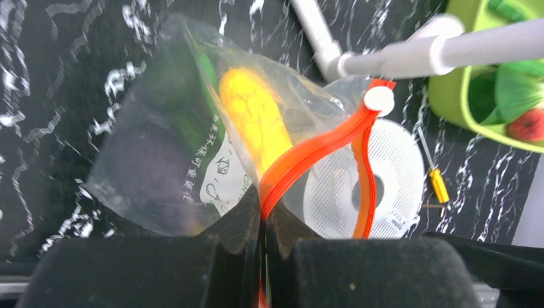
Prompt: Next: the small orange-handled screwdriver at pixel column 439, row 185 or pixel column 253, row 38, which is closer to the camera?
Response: Pixel column 253, row 38

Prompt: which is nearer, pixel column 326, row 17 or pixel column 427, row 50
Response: Pixel column 427, row 50

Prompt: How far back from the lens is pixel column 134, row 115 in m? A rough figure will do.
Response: 0.31 metres

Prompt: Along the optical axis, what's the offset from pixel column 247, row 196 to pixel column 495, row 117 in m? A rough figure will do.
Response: 0.34 metres

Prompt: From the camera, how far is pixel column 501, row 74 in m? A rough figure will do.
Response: 0.44 metres

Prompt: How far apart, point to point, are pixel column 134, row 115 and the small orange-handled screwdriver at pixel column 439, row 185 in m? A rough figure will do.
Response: 0.50 metres

